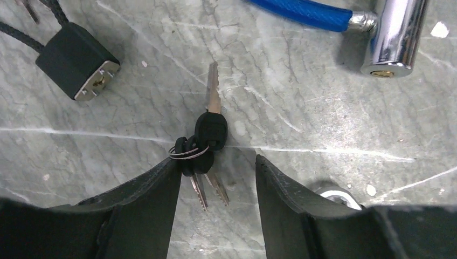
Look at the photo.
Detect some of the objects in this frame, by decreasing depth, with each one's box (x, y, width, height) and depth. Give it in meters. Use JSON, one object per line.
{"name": "black key", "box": [185, 135, 29, 39], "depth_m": 0.142}
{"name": "black key", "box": [195, 112, 33, 39], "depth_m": 0.141}
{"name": "black padlock", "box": [36, 22, 84, 79], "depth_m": 0.130}
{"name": "blue cable lock", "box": [250, 0, 180, 78], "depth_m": 0.118}
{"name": "silver metal cylinder", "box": [361, 0, 68, 78], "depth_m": 0.118}

